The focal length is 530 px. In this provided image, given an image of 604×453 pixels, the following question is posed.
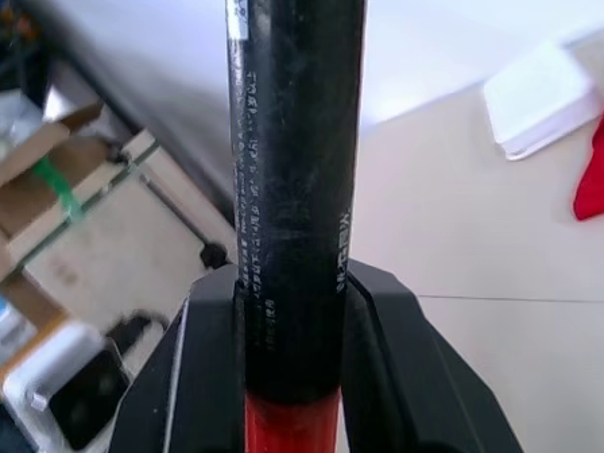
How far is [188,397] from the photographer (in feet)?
0.199

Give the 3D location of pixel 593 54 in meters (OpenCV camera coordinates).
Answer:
(0.279, -0.165, 0.534)

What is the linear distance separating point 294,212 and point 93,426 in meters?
0.206

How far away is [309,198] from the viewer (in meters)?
0.074

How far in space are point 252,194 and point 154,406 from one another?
0.103ft

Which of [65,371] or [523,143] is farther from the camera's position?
[523,143]

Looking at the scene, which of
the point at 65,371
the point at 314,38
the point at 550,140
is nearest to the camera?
the point at 314,38

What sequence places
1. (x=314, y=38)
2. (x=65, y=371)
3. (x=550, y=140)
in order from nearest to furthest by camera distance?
(x=314, y=38) < (x=65, y=371) < (x=550, y=140)

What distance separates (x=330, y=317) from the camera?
0.082 metres

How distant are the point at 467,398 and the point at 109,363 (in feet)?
0.670

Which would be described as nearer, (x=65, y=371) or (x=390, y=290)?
(x=390, y=290)

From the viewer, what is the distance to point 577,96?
1.503ft

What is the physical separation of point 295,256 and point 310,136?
0.057 ft

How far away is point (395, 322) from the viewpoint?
0.074 metres

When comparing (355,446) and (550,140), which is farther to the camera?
(550,140)

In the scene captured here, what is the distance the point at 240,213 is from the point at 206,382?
26 mm

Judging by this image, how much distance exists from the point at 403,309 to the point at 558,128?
0.456 meters

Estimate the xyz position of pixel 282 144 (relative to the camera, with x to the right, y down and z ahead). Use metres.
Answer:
(-0.003, -0.011, 0.071)

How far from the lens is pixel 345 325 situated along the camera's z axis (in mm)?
85

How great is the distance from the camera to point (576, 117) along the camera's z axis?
1.532 feet

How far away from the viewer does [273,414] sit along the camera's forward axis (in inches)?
3.55

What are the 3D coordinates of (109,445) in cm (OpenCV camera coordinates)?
(-2.2, 2.5, 5.9)

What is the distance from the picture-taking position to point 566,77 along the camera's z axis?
1.610 ft
